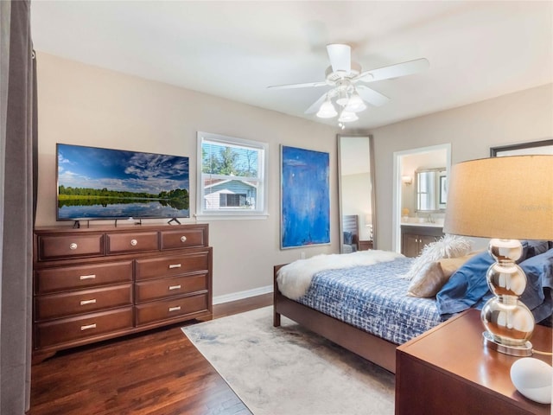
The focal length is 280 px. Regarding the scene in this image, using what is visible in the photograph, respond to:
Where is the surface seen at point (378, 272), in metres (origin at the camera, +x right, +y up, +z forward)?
(0.96, -0.62, 2.66)

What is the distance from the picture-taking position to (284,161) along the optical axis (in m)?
4.39

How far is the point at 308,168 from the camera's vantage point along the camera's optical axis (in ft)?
15.3

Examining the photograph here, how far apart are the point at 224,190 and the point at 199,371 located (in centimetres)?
228

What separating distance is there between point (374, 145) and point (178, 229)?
3.83 meters

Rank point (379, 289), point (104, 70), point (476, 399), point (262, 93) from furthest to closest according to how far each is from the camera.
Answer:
point (262, 93)
point (104, 70)
point (379, 289)
point (476, 399)

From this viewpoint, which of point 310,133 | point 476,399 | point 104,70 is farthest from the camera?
point 310,133

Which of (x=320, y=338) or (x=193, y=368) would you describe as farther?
(x=320, y=338)

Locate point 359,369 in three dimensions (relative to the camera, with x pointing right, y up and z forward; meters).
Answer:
(0.65, -1.26, 2.18)

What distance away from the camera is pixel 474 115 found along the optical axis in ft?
12.7

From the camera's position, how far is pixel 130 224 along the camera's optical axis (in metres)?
3.05

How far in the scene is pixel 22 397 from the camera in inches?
41.1

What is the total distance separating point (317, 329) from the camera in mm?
2453

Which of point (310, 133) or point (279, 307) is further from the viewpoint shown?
point (310, 133)

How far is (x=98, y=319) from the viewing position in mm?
2475

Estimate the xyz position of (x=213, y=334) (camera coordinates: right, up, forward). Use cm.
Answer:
(-62, -125, 278)

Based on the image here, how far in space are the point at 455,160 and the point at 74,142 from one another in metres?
4.80

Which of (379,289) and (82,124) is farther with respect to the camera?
(82,124)

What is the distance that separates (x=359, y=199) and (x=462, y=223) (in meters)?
4.05

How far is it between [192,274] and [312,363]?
1.50 metres

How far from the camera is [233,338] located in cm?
269

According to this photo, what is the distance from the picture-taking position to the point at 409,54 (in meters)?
2.69

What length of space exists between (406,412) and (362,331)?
0.93 metres
